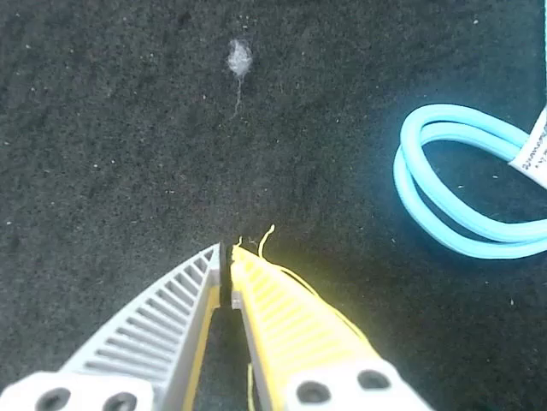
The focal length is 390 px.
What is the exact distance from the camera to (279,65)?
0.15m

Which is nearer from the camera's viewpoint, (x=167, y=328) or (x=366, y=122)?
(x=167, y=328)

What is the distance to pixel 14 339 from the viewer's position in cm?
13.6

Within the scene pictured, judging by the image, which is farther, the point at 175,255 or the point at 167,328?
the point at 175,255

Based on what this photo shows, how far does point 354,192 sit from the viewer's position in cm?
14.3

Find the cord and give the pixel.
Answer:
(465, 205)

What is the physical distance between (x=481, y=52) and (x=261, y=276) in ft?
0.39

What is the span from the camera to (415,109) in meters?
0.15

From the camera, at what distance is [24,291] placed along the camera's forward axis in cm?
13.8

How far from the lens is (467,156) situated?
0.475 ft

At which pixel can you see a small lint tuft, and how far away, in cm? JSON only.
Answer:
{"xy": [238, 59], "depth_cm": 14.6}

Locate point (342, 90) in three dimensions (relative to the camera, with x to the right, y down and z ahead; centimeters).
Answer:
(2.9, -4.1, 14.6)

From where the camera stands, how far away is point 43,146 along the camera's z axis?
0.14m

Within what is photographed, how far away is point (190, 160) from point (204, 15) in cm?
5.5

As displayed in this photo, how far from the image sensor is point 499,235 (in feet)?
0.44

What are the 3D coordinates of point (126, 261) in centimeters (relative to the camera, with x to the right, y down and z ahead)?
(-4.9, 2.2, 13.9)

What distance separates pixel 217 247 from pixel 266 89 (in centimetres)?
6.1

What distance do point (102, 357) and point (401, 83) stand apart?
0.13m
